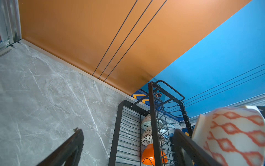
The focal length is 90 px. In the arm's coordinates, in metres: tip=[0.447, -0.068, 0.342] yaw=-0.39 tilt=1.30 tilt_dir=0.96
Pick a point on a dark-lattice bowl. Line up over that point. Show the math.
Dark-lattice bowl: pixel (147, 136)
Going straight down, the gripper lands at: (62, 162)
Offset right in the picture: about 0.301 m
Offset up in the picture: about 0.093 m
Picture right, in the arm's axes = (cos(yaw), sin(yaw)) = (cos(-0.39), sin(-0.39)) = (0.925, -0.380)
Picture up, in the arm's axes = (-sin(yaw), cos(yaw)) = (0.380, 0.925)
Move = offset right * picture right + offset up * picture up = 0.301 * (0.925, -0.380) + 0.093 * (0.380, 0.925) = (0.314, -0.028) m
Target = tip + move = (0.447, -0.068) + (0.314, -0.028) = (0.761, -0.096) m
Length of the move = sqrt(0.314^2 + (-0.028)^2) = 0.315 m
Lined up to begin with (within 0.02 m)? 0.315 >= 0.02, so no
